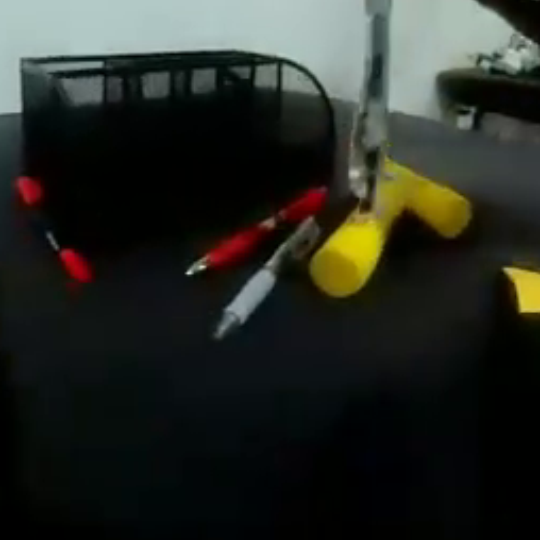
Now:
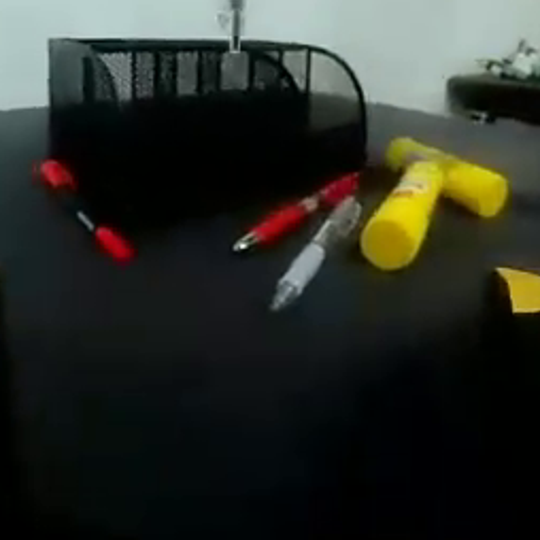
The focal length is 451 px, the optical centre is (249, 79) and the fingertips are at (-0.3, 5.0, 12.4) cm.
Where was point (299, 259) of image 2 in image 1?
[247, 287]
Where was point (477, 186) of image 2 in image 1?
[440, 207]
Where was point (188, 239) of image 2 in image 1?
[149, 259]
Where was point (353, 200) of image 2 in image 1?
[312, 221]
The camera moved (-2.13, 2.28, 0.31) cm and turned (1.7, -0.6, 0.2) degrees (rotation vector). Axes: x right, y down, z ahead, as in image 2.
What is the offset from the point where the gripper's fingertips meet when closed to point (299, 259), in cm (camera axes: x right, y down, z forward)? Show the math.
Same point in image 1: (247, 287)
Lens distortion: too large to triangulate
Estimated depth ≈ 19.5 cm
Right of the camera ≈ 2.3 cm
Down from the camera ≈ 8.3 cm
Offset = (right, down, depth) - fingertips = (2.3, 8.3, 19.5) - (-0.3, 5.0, 12.4) = (2.6, 3.3, 7.1) cm
Between the fingers? no
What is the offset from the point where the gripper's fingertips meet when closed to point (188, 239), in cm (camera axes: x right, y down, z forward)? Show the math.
Same point in image 1: (149, 259)
Lens distortion: too large to triangulate
Estimated depth ≈ 22.8 cm
Right of the camera ≈ -3.3 cm
Down from the camera ≈ 8.5 cm
Offset = (right, down, depth) - fingertips = (-3.3, 8.5, 22.8) - (-0.3, 5.0, 12.4) = (-3.0, 3.5, 10.4) cm
Between the fingers? no
